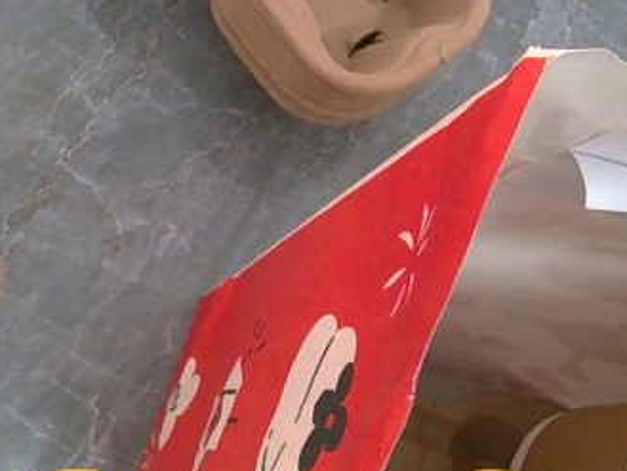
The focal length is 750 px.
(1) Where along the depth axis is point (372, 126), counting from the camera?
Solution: I'd estimate 40.4 cm.
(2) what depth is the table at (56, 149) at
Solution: Roughly 34.9 cm from the viewpoint.
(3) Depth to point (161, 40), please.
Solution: About 37.8 cm.
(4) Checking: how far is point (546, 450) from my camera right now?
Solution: 27.4 cm, roughly.
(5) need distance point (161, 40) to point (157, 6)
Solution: Looks like 1.9 cm.
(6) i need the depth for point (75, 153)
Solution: The depth is 35.2 cm.
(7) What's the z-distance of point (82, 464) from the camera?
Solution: The camera is 32.4 cm from point (82, 464).
